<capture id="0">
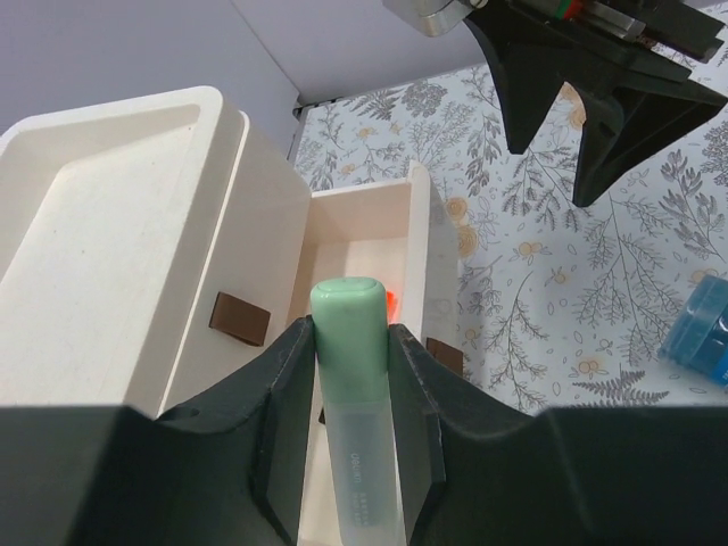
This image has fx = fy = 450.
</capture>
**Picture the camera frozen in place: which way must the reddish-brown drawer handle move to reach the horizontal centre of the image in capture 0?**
right

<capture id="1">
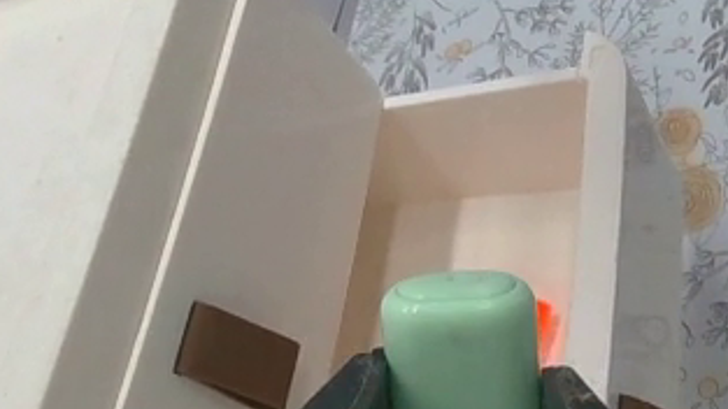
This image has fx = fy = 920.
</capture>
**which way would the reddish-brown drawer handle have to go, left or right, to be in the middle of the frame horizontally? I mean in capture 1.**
right

